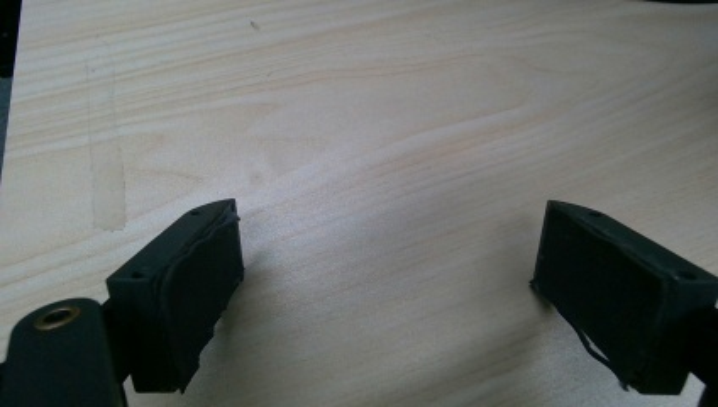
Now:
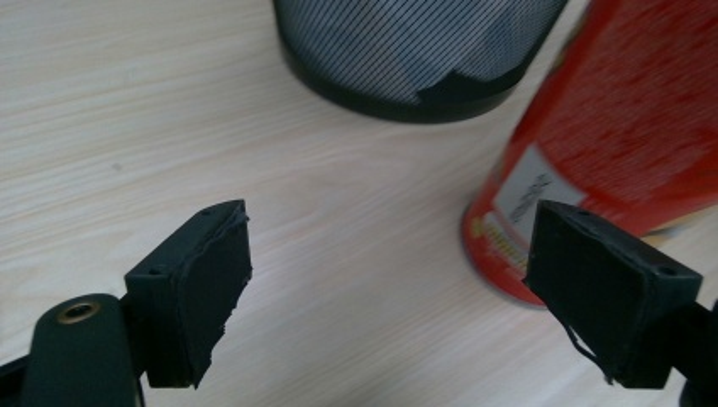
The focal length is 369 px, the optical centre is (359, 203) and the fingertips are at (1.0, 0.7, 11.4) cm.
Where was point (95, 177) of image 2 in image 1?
[229, 35]
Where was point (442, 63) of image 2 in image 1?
out of view
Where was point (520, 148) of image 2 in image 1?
out of view
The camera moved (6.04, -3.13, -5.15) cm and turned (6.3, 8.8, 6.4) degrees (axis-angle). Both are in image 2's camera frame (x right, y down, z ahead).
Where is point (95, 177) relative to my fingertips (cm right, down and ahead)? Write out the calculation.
In image 1: (229, 35)
Lens distortion: small
Corrected for the turn = (229, 35) rotated by (-6.3, -8.8, -6.4) degrees = (152, 91)
Disparity in y = 91 − 177 = -86 px
Pixels from centre = 91 − 203 = -112 px
Depth = (focal length × move down − pixels from centre × move ahead) ÷ disparity = (369 × (-3.13) − (-112) × (-5.15)) ÷ (-86) = (-1154.97 − 576.8) ÷ (-86) = -1731.77 ÷ (-86) = 20.1 cm
Right of the camera = (x − centre x) × depth ÷ focal length = (95 − 359) × 20.1 ÷ 369 = -14.4 cm
Down from the camera = (y − centre y) × depth ÷ focal length = (177 − 203) × 20.1 ÷ 369 = -1.4 cm
Offset = (right, down, depth) − fingertips = (-14.4, -1.4, 20.1) − (1.0, 0.7, 11.4) = (-15.4, -2.1, 8.7) cm
Between the fingers? no
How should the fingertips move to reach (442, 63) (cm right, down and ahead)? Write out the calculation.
In image 1: out of view, so can't triangulate
Depth by eye ≈ 20.4 cm
Right of the camera = (x − centre x) × depth ÷ focal length = (442 − 359) × 20.4 ÷ 369 = 4.6 cm
Down from the camera = (y − centre y) × depth ÷ focal length = (63 − 203) × 20.4 ÷ 369 = -7.7 cm
Offset = (right, down, depth) − fingertips = (4.6, -7.7, 20.4) − (1.0, 0.7, 11.4) = (3.6, -8.4, 9.0) cm
Between the fingers? no
